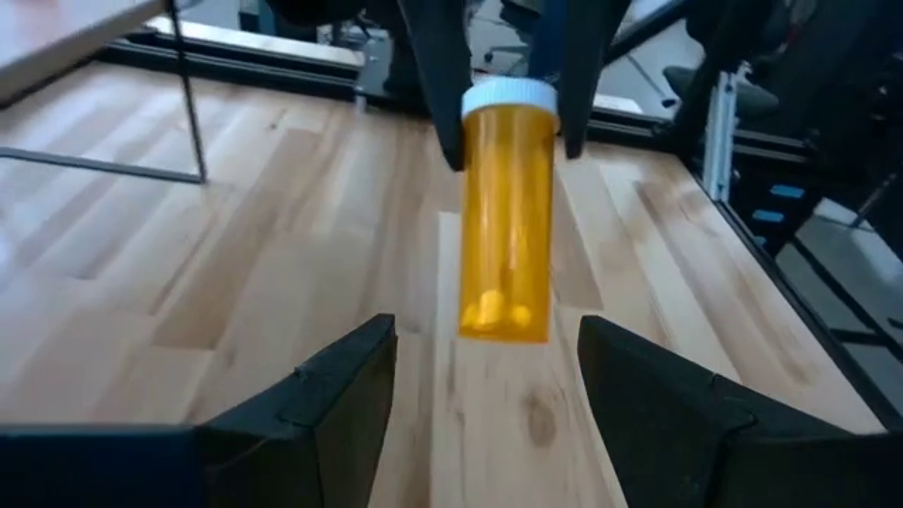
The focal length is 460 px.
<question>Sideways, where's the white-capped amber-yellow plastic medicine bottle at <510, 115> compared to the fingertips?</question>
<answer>0.2 inches right</answer>
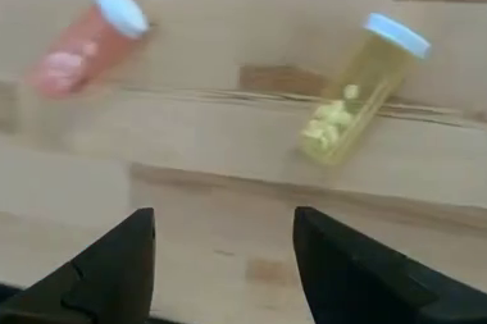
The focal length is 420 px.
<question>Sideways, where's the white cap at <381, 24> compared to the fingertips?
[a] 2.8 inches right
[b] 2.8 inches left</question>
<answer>a</answer>
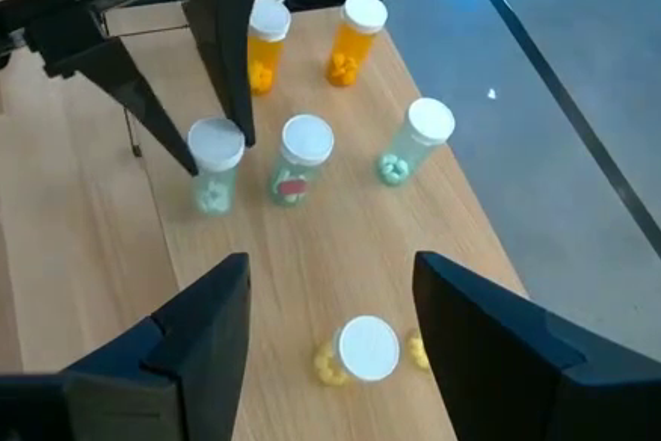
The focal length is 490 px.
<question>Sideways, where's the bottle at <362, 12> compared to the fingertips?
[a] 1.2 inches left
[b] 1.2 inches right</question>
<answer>b</answer>
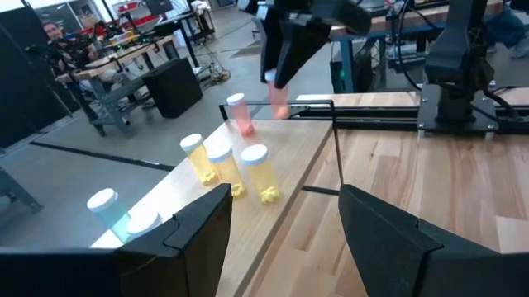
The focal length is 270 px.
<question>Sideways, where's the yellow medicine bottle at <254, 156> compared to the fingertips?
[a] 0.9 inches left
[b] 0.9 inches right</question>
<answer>a</answer>
